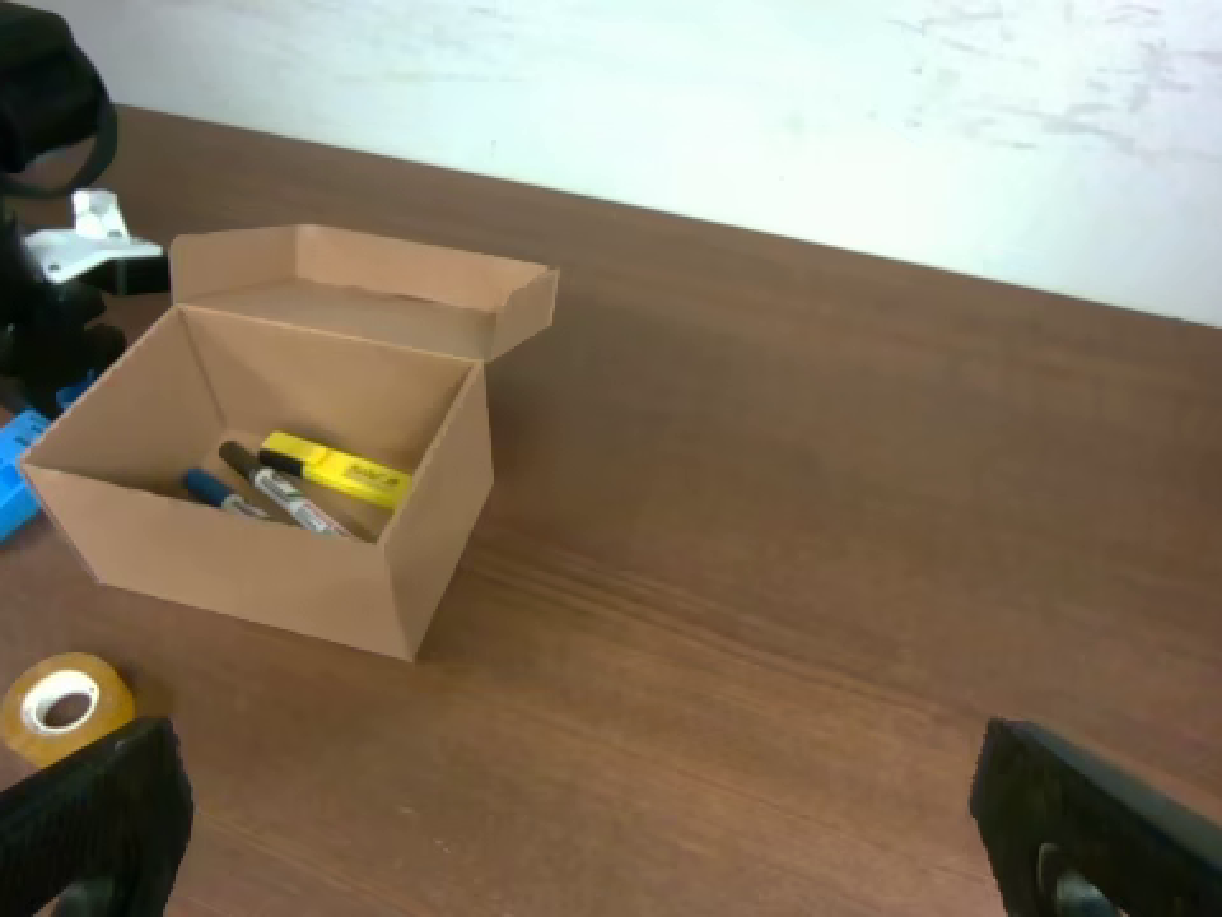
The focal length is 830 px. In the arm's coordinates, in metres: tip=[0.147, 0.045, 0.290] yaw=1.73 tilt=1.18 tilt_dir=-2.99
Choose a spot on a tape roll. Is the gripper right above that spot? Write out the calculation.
Tape roll: at (67, 704)
Spot straight below the gripper: below the image
Offset right in the image ≈ -0.259 m
Offset up in the image ≈ 0.148 m
Image right, in the arm's axes = (cos(yaw), sin(yaw)) = (cos(1.73), sin(1.73)) = (-0.159, 0.987)
Image up, in the arm's axes = (-sin(yaw), cos(yaw)) = (-0.987, -0.159)
Move = offset right × image right + offset up × image up = -0.259 × (-0.159, 0.987) + 0.148 × (-0.987, -0.159) = (-0.105, -0.279) m
Target = tip + move = (0.147, 0.045) + (-0.105, -0.279) = (0.042, -0.234) m
Length of the move = √((-0.105)² + (-0.279)²) = 0.298 m
Lined up (within 0.02 m)? 0.298 ≥ 0.02, so no
